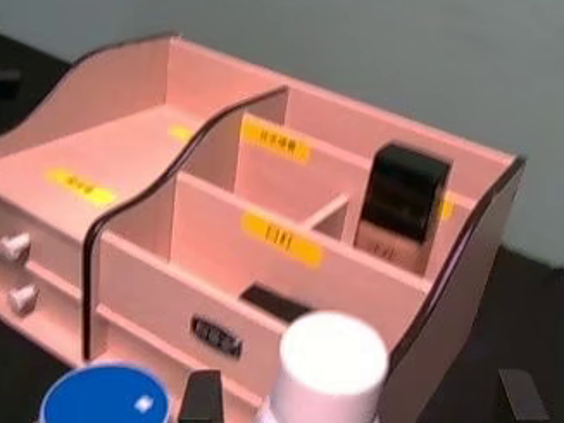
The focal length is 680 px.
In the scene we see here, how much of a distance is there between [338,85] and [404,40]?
81mm

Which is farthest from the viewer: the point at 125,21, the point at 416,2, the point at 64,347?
the point at 125,21

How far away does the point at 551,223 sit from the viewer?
1.848 ft

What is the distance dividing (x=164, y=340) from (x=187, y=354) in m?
0.01

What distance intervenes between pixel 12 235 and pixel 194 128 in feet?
0.51

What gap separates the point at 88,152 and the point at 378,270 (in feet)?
0.71

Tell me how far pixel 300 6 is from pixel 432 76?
0.469 ft

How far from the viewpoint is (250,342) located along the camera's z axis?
31.9 centimetres

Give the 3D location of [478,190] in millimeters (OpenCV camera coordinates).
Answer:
(120, -13, 406)

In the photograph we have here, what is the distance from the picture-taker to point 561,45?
50.8cm

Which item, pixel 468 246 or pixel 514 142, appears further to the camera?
pixel 514 142

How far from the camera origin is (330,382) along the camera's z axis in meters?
0.21

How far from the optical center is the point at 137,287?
0.35m

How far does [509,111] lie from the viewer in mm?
550

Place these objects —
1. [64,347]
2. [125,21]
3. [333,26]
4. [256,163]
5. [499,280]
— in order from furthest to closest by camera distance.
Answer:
[125,21] → [333,26] → [499,280] → [256,163] → [64,347]

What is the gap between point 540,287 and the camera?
20.59 inches

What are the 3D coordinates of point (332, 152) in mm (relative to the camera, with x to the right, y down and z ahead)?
(30, -35, 397)

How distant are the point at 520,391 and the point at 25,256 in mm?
315

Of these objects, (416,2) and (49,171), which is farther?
(416,2)

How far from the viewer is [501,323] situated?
47.7cm

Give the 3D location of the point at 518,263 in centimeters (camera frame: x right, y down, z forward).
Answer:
(19.5, 4.2, 54.9)

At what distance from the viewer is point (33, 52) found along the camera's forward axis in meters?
0.83

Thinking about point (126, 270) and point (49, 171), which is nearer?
point (126, 270)
